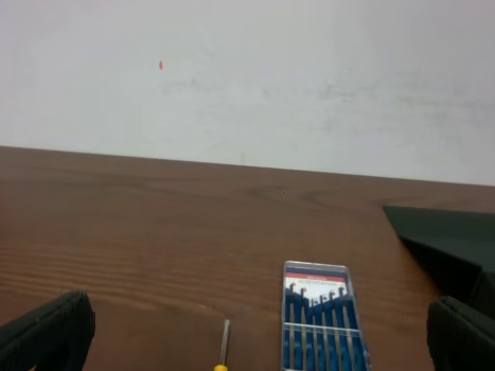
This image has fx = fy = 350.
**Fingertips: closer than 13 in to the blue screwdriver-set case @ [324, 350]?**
yes

